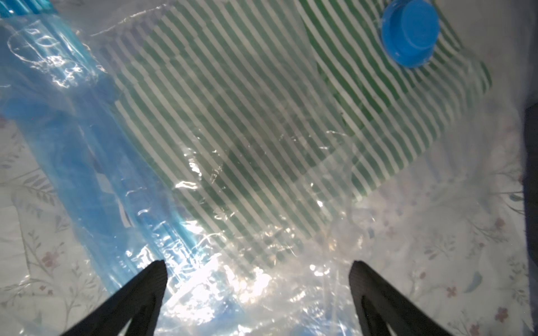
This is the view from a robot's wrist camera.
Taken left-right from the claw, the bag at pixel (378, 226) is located 11.5 centimeters to the right.
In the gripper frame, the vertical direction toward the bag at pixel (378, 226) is down.
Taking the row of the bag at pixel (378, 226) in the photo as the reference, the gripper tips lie below it.
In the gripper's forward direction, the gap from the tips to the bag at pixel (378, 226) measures 8.0 centimeters.
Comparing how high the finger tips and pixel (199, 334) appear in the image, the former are higher.
